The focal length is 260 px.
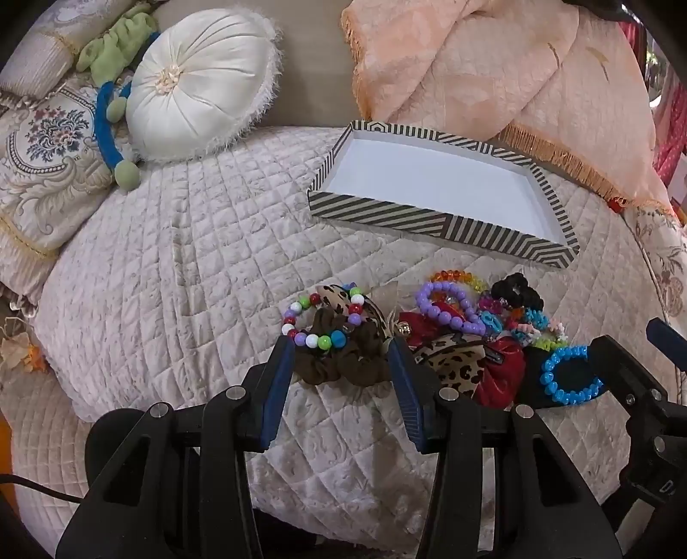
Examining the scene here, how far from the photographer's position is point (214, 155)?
16.71 inches

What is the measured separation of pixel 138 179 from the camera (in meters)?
0.40

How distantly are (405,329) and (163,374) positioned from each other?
0.21 meters

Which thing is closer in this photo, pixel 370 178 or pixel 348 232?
pixel 348 232

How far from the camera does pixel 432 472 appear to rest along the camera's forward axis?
0.14m

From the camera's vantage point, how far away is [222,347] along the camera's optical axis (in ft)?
0.67

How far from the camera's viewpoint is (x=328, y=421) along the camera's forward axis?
17.0cm

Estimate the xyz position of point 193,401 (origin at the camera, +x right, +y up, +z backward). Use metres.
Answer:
(-0.121, -0.099, -0.179)

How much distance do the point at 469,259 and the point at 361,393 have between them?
6.96 inches

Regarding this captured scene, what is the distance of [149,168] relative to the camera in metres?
0.43

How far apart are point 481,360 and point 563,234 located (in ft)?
0.89

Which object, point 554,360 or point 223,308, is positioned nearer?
point 554,360

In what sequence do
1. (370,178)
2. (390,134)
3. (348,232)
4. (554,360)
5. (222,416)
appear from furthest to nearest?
(390,134) → (370,178) → (348,232) → (554,360) → (222,416)

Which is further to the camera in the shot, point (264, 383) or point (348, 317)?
point (348, 317)

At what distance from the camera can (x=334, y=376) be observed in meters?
0.17

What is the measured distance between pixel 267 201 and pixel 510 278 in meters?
0.30

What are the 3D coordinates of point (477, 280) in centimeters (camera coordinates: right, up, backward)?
(13.4, 0.1, -23.4)

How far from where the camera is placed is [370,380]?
15.7cm

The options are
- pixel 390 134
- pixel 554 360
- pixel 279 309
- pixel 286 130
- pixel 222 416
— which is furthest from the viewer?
pixel 286 130

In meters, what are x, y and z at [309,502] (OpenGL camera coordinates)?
(-0.021, -0.155, -0.138)

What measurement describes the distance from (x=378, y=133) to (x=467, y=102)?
188 mm

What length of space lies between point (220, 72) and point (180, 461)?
1.747ft

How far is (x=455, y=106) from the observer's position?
37.9 centimetres
